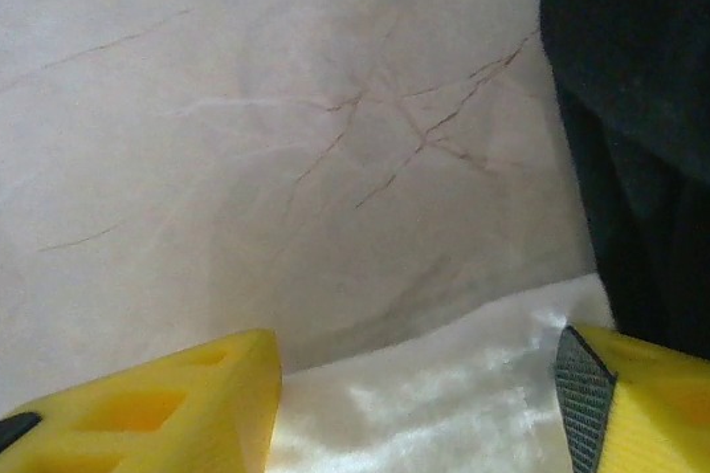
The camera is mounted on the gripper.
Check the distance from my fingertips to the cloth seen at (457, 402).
Approximately 0.015 m.

